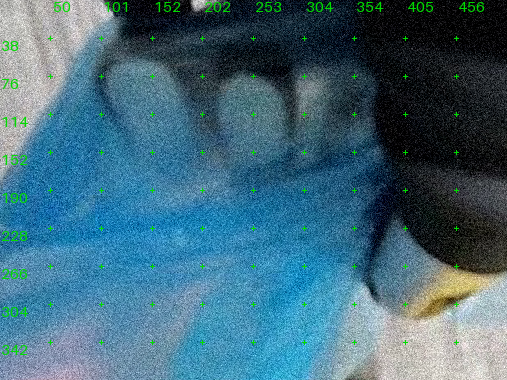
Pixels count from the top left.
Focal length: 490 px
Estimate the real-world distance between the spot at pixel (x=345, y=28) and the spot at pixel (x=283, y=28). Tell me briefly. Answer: approx 0.4 in
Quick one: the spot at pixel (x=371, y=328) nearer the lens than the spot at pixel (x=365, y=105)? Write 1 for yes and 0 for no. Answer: 0
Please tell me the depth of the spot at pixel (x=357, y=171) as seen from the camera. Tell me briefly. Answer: 3.6 in or so.
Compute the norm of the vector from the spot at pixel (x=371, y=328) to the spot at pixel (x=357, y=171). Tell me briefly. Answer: It comes to 2.0 in.
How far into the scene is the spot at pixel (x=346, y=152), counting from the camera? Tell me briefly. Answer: 3.6 in or so.
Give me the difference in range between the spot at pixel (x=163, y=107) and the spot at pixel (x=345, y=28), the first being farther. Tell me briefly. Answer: Looks like 0.9 in.
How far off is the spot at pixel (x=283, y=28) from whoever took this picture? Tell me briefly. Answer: About 3.3 in.
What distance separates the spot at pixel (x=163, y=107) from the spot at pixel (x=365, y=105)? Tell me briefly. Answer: It comes to 1.6 in.
